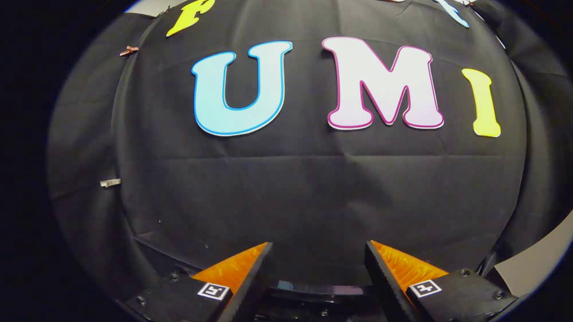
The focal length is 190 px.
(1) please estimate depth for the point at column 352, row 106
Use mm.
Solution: Roughly 444 mm
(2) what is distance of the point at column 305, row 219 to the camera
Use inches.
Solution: Roughly 19.8 in
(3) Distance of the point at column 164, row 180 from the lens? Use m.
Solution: Roughly 0.573 m
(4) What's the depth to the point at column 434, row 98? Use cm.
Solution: Roughly 39.0 cm
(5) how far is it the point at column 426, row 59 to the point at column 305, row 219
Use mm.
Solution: Roughly 684 mm
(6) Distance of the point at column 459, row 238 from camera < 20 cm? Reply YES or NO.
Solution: NO
